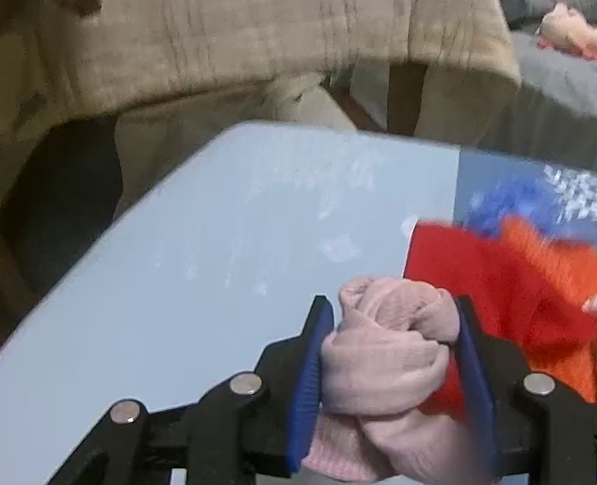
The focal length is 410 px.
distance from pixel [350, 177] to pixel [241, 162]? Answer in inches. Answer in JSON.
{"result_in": 4.6}
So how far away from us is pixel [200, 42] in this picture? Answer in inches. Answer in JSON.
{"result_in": 19.9}
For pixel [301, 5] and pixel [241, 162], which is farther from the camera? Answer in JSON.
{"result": "pixel [301, 5]"}
